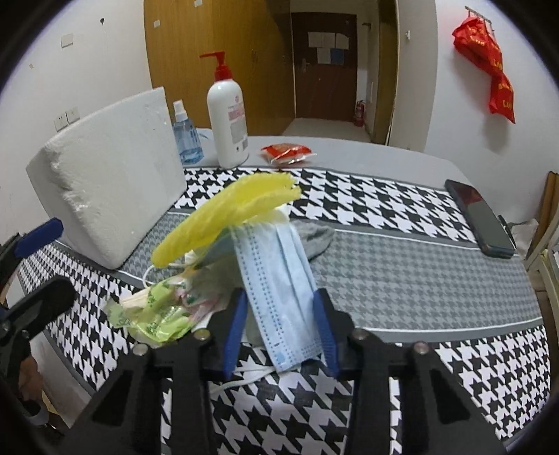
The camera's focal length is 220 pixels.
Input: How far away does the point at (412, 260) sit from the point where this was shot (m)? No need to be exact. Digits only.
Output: 0.18
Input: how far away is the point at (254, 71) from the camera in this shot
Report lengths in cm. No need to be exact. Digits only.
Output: 149
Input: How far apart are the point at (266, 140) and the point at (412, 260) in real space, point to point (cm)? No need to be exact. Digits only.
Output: 37
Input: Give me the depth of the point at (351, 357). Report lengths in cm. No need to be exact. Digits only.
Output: 7
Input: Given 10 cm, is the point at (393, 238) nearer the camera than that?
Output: Nope
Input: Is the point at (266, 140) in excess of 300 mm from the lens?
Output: Yep
